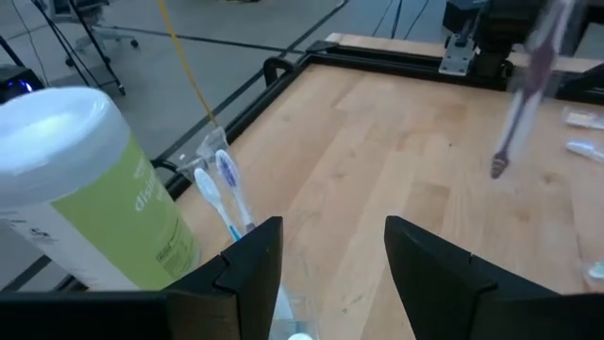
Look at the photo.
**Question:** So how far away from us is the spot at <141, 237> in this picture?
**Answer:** Roughly 26.4 centimetres from the viewpoint.

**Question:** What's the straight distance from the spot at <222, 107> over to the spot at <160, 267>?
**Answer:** About 208.6 centimetres apart.

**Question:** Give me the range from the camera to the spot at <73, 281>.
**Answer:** Approximately 34.5 centimetres.

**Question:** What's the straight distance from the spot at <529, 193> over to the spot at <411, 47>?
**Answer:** Close to 44.4 centimetres.

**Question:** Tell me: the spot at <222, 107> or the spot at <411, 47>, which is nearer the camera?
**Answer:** The spot at <411, 47>.

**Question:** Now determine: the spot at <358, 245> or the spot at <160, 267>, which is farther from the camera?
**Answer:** The more distant is the spot at <358, 245>.

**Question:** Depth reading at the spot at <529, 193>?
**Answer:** The depth is 39.4 centimetres.

